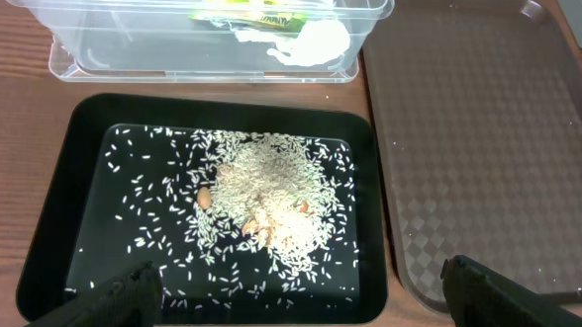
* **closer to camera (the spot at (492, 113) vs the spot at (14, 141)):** the spot at (14, 141)
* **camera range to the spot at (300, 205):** 0.305 m
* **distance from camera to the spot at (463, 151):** 0.355 m
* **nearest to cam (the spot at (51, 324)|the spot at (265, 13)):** the spot at (51, 324)
